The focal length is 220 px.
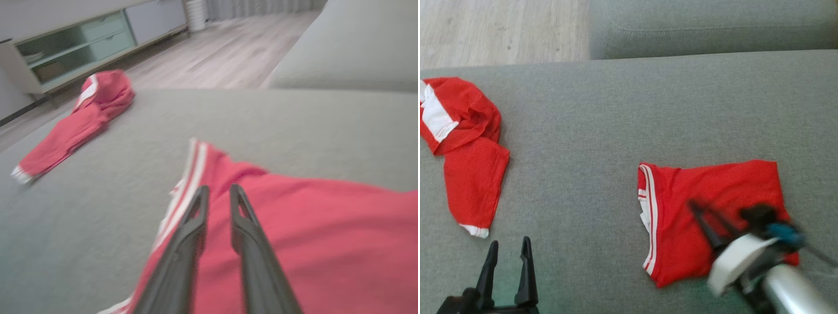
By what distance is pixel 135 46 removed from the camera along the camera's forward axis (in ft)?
7.47

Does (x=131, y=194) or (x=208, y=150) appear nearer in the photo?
(x=208, y=150)

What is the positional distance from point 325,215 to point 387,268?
0.125 ft

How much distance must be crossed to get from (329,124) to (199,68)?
174.1 cm

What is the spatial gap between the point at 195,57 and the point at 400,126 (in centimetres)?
215.6

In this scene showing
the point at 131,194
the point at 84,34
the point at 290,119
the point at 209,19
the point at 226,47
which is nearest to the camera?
the point at 131,194

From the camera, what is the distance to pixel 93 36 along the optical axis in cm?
192.3

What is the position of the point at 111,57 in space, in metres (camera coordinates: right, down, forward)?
(-0.908, -0.915, 2.080)

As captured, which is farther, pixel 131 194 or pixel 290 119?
pixel 290 119

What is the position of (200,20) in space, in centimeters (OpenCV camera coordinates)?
(-12.1, -190.9, 314.0)

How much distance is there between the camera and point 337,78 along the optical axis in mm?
465

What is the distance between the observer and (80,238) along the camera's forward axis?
0.21 metres

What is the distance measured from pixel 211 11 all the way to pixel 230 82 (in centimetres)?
284.1

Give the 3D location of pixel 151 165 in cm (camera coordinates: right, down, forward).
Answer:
(-6.9, 1.1, 26.1)

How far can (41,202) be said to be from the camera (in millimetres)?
266

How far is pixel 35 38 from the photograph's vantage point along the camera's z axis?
1.64m

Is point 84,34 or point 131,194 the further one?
point 84,34

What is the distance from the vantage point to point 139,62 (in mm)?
2452

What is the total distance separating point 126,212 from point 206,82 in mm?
1463

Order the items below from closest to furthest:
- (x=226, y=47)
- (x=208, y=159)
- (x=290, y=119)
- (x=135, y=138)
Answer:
(x=208, y=159), (x=290, y=119), (x=135, y=138), (x=226, y=47)

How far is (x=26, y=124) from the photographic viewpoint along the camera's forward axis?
5.398 feet

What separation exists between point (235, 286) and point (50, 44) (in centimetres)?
231.0

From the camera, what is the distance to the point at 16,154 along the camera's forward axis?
0.40 metres
